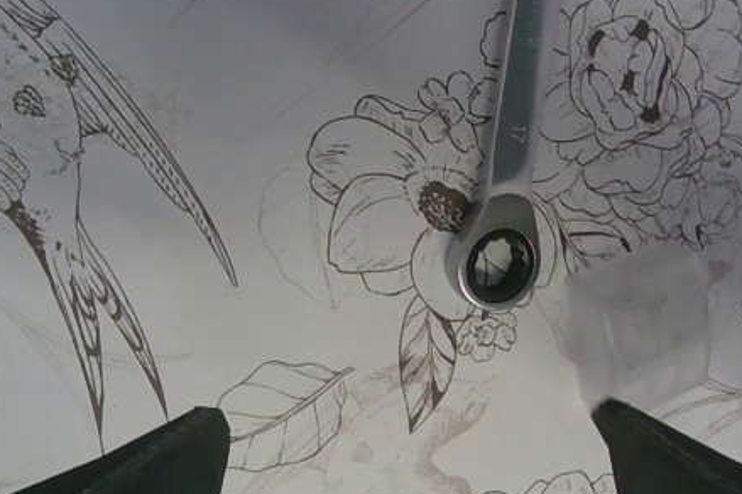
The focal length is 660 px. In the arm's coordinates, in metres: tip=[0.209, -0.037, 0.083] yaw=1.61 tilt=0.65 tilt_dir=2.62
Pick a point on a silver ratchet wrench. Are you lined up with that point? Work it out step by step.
Silver ratchet wrench: pixel (494, 256)
Where the gripper would land, going straight down: (315, 321)
Gap right in the picture ≈ 0.066 m
Gap up in the picture ≈ 0.016 m
Picture right, in the arm's axes = (cos(yaw), sin(yaw)) = (cos(1.61), sin(1.61)) = (-0.039, 0.999)
Picture up, in the arm's axes = (-sin(yaw), cos(yaw)) = (-0.999, -0.039)
Move = gap right * picture right + gap up * picture up = 0.066 * (-0.039, 0.999) + 0.016 * (-0.999, -0.039) = (-0.019, 0.065) m
Goal = tip + move = (0.209, -0.037) + (-0.019, 0.065) = (0.190, 0.028) m
Distance to move = sqrt((-0.019)^2 + 0.065^2) = 0.068 m
Lined up (within 0.02 m)? 0.068 >= 0.02, so no
